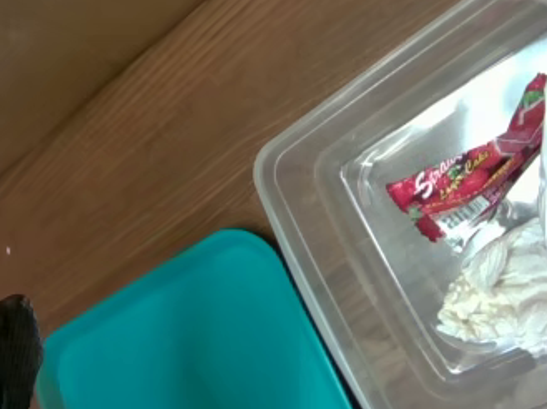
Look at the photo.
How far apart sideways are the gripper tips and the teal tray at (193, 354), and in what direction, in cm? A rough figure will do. From here, 9 centimeters left.
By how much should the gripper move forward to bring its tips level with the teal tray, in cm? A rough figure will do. Approximately 26 centimeters.
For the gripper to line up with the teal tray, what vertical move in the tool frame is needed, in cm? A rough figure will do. Looks like 29 centimeters down.
